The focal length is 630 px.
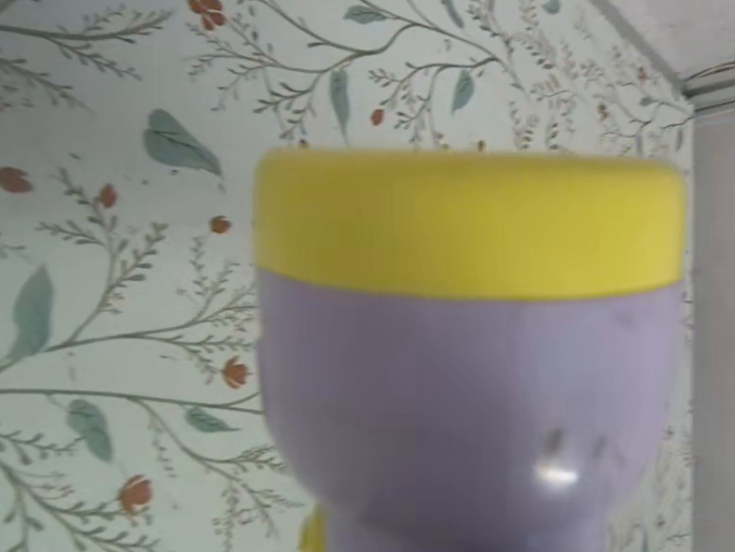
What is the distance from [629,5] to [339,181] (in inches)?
21.87

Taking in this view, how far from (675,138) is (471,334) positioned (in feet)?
1.992

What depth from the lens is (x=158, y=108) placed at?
9.58 inches

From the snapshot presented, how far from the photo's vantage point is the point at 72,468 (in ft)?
0.709

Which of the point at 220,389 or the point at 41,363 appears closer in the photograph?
the point at 41,363

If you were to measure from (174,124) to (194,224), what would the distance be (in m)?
0.035

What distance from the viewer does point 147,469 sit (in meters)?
0.231

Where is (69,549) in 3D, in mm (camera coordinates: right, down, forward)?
(-92, 81, 214)

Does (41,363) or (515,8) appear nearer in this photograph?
(41,363)

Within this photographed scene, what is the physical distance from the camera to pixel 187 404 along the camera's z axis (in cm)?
24.1

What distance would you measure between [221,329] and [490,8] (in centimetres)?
25.3

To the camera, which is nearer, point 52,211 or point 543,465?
point 543,465

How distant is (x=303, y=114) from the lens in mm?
284

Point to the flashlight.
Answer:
[462,417]

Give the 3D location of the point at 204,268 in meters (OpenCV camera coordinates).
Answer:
(-0.059, -0.002, 0.249)

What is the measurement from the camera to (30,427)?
210 mm

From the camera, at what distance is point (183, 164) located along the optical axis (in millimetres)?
247

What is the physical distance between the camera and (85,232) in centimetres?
22.5
